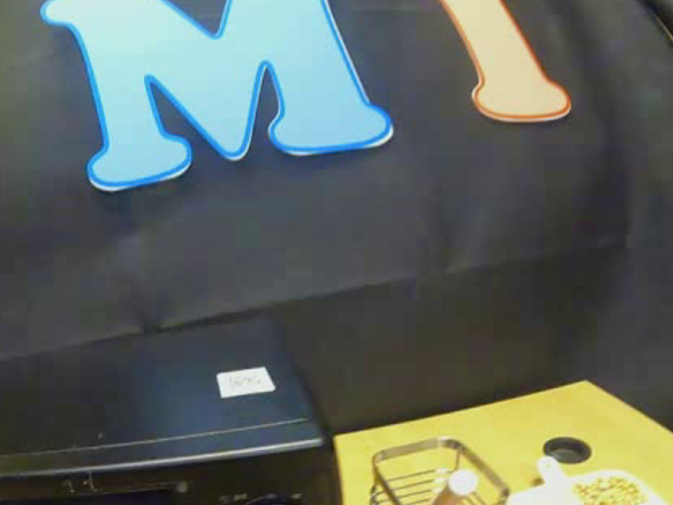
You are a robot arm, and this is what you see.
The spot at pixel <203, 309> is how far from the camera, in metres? ~0.544 metres
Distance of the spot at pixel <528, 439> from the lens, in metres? ~0.532 metres
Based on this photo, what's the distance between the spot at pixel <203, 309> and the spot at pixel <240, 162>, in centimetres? ~18.8 centimetres
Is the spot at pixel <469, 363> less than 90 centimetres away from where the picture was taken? yes
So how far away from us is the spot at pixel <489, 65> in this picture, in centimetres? ~64.5 centimetres
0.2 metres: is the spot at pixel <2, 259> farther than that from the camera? yes
